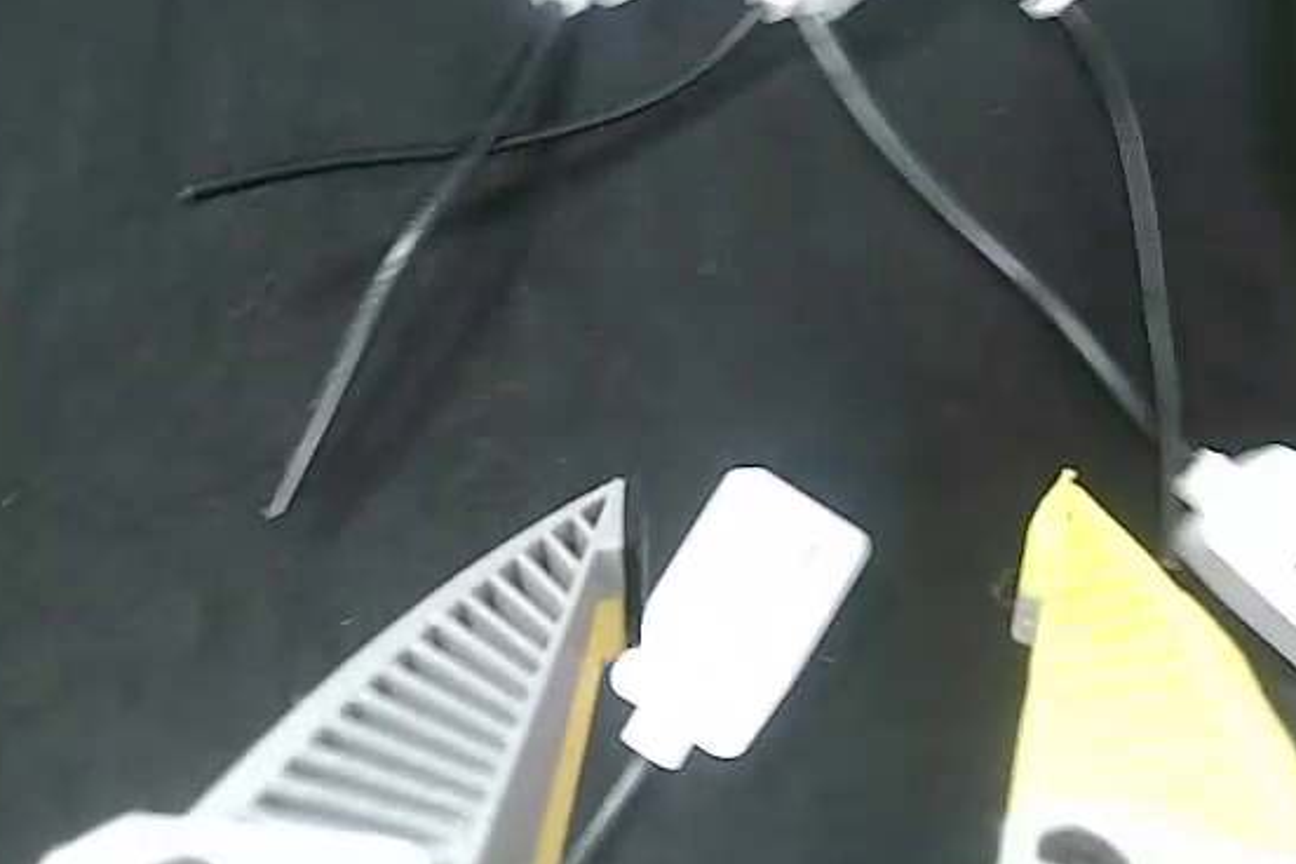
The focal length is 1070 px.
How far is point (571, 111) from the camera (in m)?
0.25
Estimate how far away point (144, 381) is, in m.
0.23
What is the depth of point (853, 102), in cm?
24.4
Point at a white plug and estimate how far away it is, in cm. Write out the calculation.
Location: (740, 609)
Opposite edges: (648, 759), (809, 497)
Apparent span = sqrt((809 - 648)^2 + (759 - 497)^2) = 308 px
Actual span ≈ 5.9 cm
Depth = focal length * actual span / apparent span = 1070 * 5.9 / 308 = 20.5 cm
